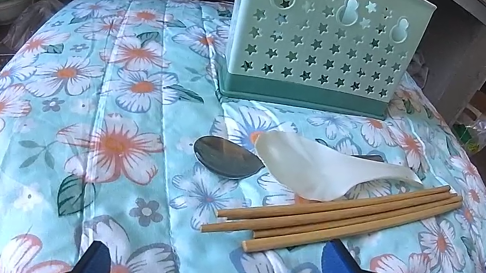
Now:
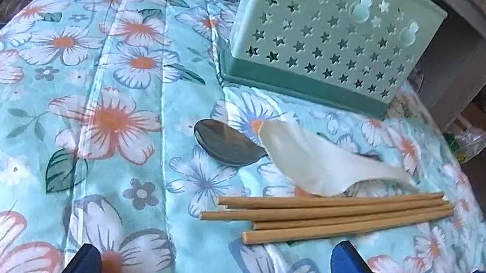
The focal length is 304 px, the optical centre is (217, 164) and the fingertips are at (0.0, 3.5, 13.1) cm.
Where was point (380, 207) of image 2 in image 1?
[382, 207]
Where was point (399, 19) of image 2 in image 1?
[388, 18]
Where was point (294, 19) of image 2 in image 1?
[283, 30]
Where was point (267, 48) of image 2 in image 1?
[261, 61]
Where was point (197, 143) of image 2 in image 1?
[197, 160]
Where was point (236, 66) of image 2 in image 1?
[233, 82]
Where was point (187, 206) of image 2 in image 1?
[189, 220]
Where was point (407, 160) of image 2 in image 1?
[411, 157]
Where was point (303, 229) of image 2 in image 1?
[302, 235]
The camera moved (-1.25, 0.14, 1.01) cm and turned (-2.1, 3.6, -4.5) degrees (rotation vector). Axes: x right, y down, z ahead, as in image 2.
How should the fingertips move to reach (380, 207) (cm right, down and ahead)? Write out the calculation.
In image 1: (382, 207)
Lens distortion: significant, but it mostly cancels in the depth
With the camera's turn undone = (382, 207) rotated by (2.1, -3.6, 4.5) degrees = (354, 206)
Shift in x = 354 - 380 = -26 px
Pixels from centre = 354 - 217 = 137 px
Depth = (focal length * move right - pixels from centre * move ahead) / shift = (304 * (-1.25) - 137 * 1.01) / (-26) = (-380 - 138.37) / (-26) = -518.37 / (-26) = 19.9 cm
Right of the camera: about 12.0 cm
Down from the camera: about 3.1 cm
Offset = (right, down, depth) - fingertips = (12.0, 3.1, 19.9) - (0.0, 3.5, 13.1) = (12.0, -0.4, 6.8) cm
Between the fingers? no
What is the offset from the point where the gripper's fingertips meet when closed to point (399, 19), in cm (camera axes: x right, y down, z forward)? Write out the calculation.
In image 1: (388, 18)
Lens distortion: too large to triangulate
Estimated depth: about 20.8 cm
Right of the camera: about 15.9 cm
Down from the camera: about -12.7 cm
Offset = (right, down, depth) - fingertips = (15.9, -12.7, 20.8) - (0.0, 3.5, 13.1) = (15.9, -16.2, 7.7) cm
Between the fingers? no
